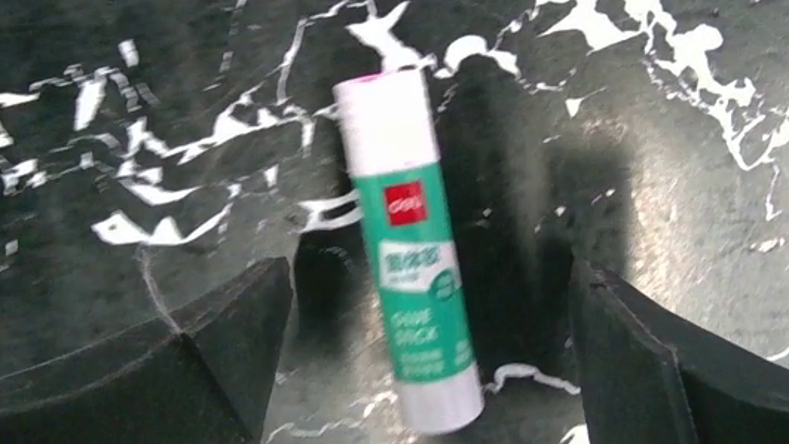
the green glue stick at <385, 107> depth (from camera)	13.7 centimetres.
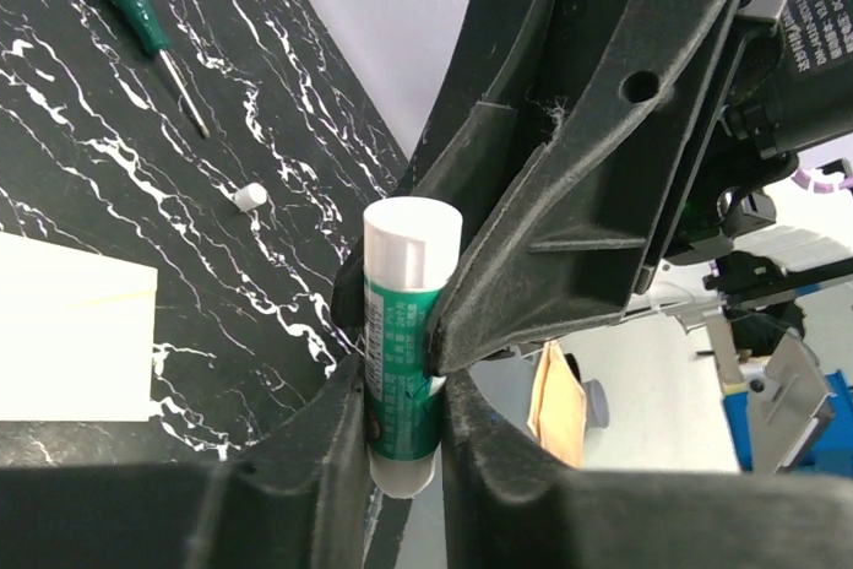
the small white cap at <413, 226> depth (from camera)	10.1 centimetres.
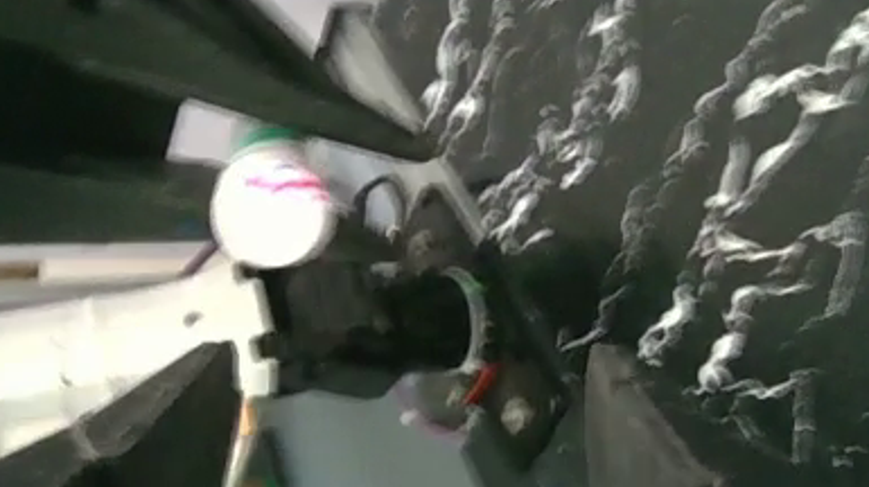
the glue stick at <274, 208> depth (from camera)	21.0 centimetres.
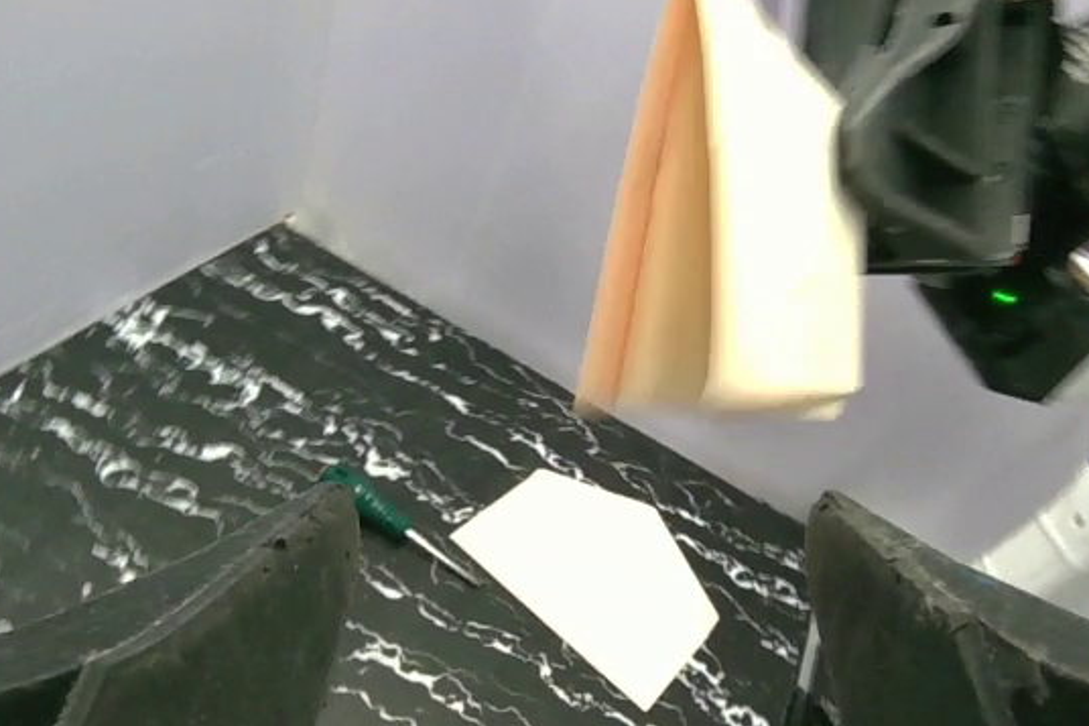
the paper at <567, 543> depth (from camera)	80.7 centimetres.
